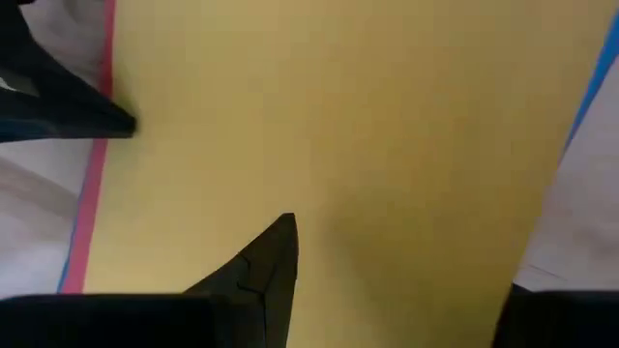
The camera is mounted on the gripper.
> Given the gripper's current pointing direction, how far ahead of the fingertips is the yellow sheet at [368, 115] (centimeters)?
About 4.7 cm
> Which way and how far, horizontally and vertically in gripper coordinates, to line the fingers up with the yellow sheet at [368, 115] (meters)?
Right: 0.016 m, up: 0.031 m
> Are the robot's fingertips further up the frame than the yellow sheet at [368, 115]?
No
